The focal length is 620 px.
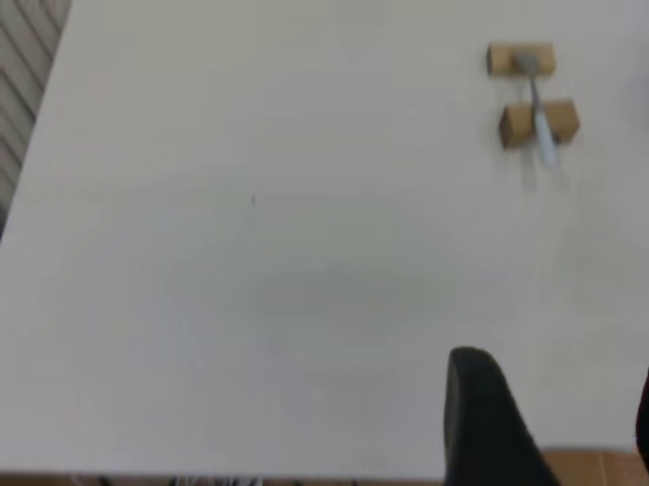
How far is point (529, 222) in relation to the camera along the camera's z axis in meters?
0.546

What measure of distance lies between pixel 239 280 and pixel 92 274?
0.411ft

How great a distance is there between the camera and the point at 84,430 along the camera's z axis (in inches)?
18.57

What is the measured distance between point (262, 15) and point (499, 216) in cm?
33.4

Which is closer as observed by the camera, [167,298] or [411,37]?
[167,298]

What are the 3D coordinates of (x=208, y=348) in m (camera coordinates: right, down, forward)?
(-0.099, 0.079, 0.499)

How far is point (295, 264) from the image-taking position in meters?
0.532

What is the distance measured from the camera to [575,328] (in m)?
0.502

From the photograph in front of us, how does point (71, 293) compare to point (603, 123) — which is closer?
point (71, 293)

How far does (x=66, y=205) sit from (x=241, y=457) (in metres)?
0.279

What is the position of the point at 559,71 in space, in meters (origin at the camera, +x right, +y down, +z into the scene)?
(0.226, -0.178, 0.622)

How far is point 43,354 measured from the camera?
1.640 ft

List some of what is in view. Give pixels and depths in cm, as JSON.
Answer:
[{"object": "spoon", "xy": [541, 122], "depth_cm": 55.6}]

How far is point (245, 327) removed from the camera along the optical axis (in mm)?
507

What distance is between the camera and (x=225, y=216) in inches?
21.85

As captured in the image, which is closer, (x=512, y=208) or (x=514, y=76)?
(x=512, y=208)

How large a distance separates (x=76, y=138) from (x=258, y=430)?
33.3cm

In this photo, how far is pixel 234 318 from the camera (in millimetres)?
510
